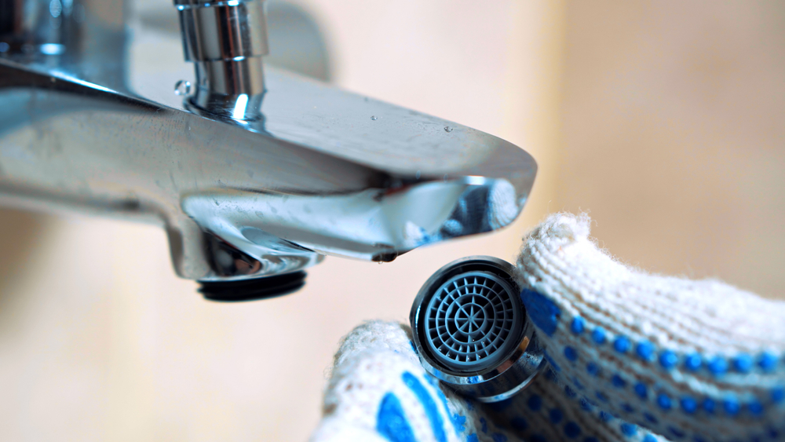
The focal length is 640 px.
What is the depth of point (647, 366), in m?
0.112
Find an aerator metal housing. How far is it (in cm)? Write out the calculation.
Pixel: (476, 330)
Edge pixels: (447, 265), (508, 397)
Span in pixels = √((508 - 447)² + (397 - 265)²) = 145 px
Physical span ≈ 3.0 cm
Distance from the camera = focal length · physical span / span in pixels = 640 · 3.0 / 145 = 13.2 cm
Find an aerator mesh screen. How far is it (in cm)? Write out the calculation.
Pixel: (472, 321)
Edge pixels: (439, 363), (504, 280)
Span in pixels = √((504 - 439)² + (363 - 280)²) = 105 px
Physical span ≈ 2.1 cm
Distance from the camera = focal length · physical span / span in pixels = 640 · 2.1 / 105 = 12.8 cm
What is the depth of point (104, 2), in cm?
18.7
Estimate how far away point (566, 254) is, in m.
0.127
